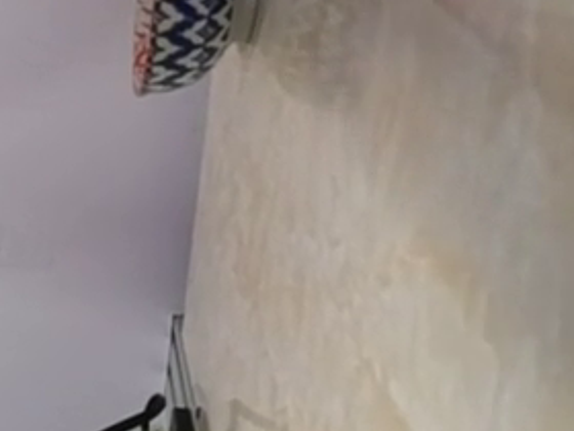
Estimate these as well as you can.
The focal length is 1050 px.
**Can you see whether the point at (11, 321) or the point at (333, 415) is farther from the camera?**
the point at (11, 321)

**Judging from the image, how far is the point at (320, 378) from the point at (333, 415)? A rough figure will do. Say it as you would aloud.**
two centimetres

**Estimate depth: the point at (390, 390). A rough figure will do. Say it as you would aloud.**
twenty-nine centimetres

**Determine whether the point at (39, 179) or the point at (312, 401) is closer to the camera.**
the point at (312, 401)

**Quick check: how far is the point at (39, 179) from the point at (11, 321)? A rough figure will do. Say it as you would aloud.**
eleven centimetres

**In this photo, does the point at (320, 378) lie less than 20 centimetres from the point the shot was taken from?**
no

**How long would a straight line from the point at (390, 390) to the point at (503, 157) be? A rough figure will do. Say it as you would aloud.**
nine centimetres

